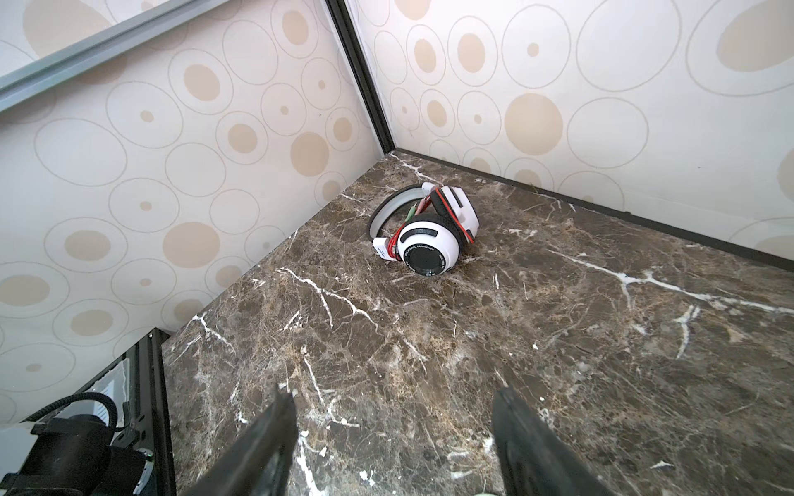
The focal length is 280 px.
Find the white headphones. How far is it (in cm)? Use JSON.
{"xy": [431, 236], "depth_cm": 40.7}
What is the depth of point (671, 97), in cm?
33.1
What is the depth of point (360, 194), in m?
0.703
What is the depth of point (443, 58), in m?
0.530
